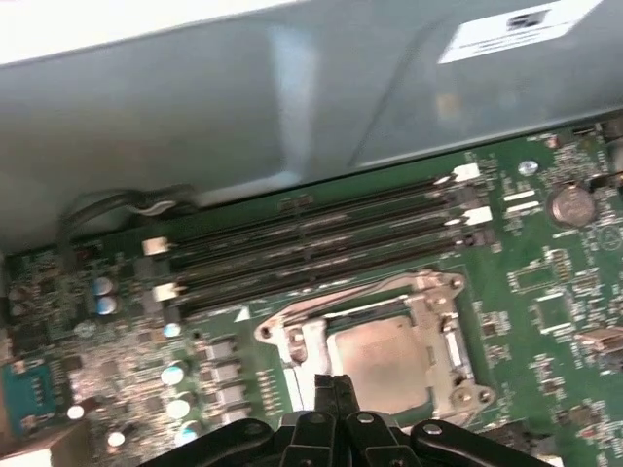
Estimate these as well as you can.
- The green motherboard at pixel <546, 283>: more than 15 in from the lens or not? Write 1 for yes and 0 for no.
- 0
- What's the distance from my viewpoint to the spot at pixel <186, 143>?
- 4.5 in
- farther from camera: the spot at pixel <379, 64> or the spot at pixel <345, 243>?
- the spot at pixel <345, 243>
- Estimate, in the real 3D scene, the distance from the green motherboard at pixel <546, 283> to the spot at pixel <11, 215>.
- 9.0 in
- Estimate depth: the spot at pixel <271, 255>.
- 7.2 in
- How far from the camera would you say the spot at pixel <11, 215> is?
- 5.1 in
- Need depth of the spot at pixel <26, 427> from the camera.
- 6.6 in
